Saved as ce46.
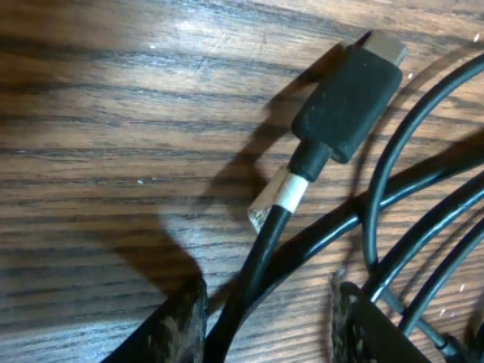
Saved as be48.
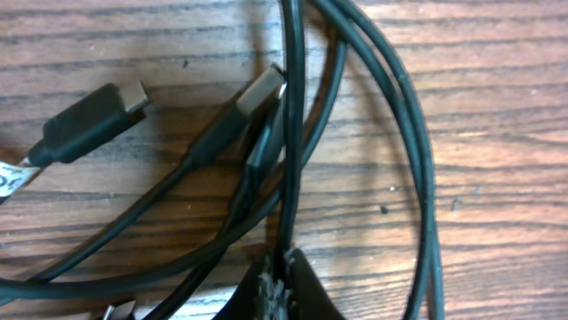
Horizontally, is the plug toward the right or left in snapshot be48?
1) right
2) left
2) left
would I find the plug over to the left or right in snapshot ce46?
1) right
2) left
1) right
